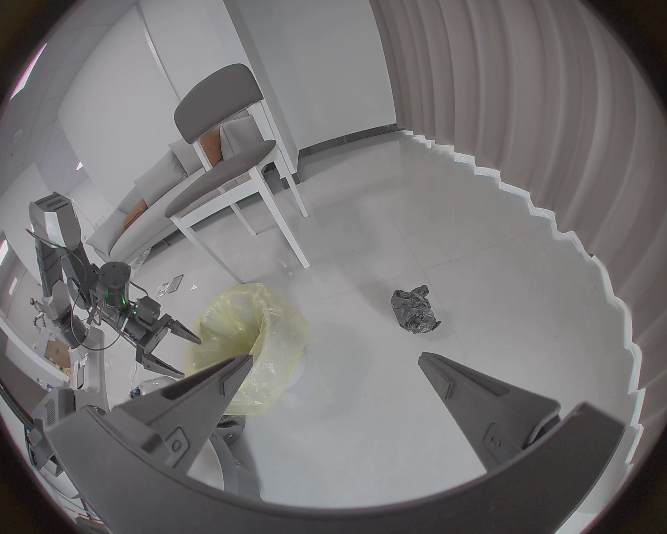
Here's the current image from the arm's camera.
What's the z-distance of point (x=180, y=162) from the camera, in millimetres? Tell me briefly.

Along the camera's viewing axis, point (x=180, y=162) is 1301mm out.

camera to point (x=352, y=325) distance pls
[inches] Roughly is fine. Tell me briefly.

From the lens, point (x=352, y=325) is about 20in away.

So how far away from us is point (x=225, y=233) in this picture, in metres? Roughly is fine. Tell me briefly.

The camera is separated from point (x=225, y=233) by 1.18m.

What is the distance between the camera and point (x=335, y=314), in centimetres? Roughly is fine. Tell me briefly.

Relative to the camera, point (x=335, y=314) sits at a depth of 56cm.

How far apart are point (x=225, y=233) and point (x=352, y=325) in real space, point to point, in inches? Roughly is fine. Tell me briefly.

Taking depth into account, point (x=225, y=233) and point (x=352, y=325) are 45in apart.

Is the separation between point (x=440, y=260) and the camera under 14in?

No

